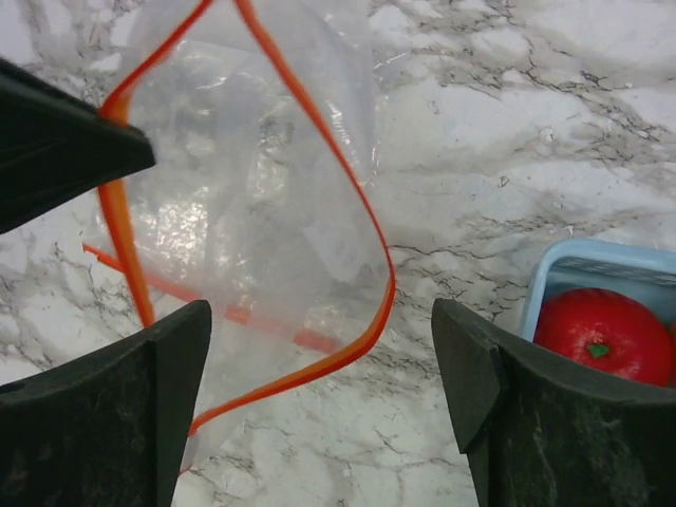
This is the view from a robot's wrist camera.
**Question:** Is the round glossy red tomato at a distance of less than 7 centimeters from the tips of the gripper fingers? Answer yes or no.
**Answer:** No

